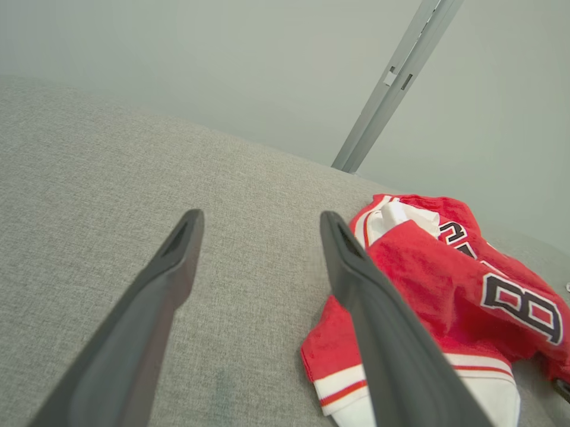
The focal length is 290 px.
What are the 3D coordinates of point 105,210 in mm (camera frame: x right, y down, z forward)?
(-136, -2, 204)

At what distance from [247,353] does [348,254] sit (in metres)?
0.120

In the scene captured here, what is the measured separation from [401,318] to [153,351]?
0.185 ft

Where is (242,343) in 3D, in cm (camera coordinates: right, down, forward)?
(-2.6, 7.9, 17.6)

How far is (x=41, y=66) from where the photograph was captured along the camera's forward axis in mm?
580

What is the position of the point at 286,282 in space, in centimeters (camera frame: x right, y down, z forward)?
(0.1, 5.3, 22.4)

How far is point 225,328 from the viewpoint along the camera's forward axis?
0.585ft

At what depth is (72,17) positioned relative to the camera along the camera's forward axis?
530 mm

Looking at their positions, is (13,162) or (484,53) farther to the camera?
(484,53)

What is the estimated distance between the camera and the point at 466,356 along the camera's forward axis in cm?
21.7

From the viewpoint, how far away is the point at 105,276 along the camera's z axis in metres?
0.169

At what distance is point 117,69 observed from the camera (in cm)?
59.8

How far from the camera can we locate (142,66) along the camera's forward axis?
1.965ft

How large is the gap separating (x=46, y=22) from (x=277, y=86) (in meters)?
0.520

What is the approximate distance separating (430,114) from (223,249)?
0.674 meters

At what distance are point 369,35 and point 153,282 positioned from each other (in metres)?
0.678

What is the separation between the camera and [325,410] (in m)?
0.166

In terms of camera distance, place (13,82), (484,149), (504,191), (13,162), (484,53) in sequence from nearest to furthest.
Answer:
(13,162), (13,82), (484,53), (484,149), (504,191)

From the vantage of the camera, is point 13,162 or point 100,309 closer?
point 100,309

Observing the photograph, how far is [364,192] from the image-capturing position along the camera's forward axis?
0.409 m

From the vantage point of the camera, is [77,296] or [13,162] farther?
[13,162]

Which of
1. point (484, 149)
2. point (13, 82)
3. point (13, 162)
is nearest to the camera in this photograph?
point (13, 162)

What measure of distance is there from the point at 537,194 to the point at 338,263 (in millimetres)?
1017
